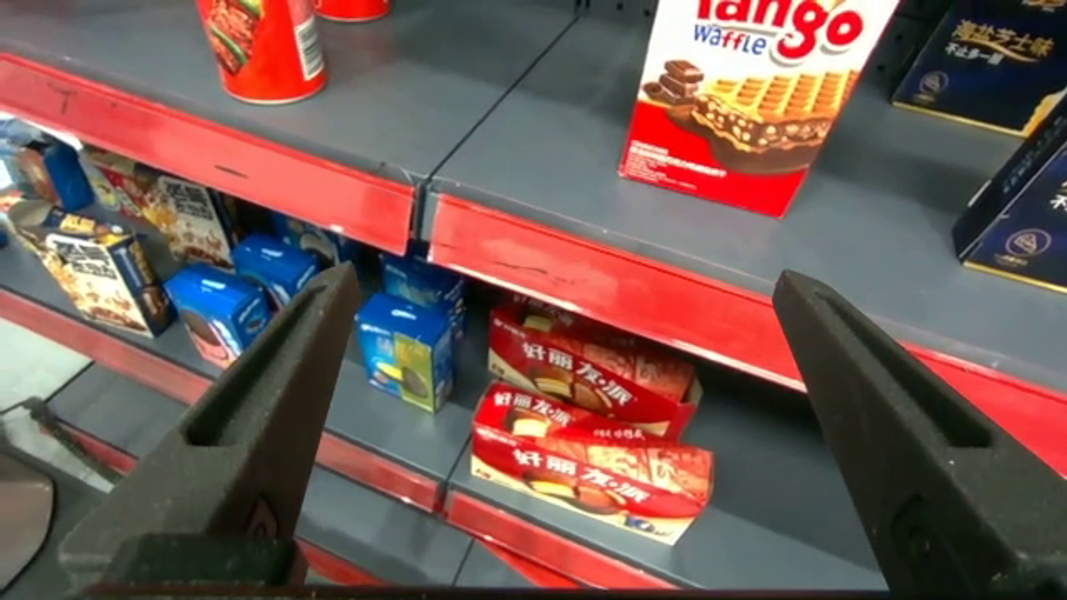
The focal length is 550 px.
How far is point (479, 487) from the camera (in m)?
0.618
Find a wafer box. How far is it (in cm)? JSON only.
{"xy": [754, 60], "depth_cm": 26.3}
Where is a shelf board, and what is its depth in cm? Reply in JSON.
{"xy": [654, 259], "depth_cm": 29.5}
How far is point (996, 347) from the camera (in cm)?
26.0
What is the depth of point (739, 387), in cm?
71.8
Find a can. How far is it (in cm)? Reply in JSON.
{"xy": [260, 32], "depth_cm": 32.6}
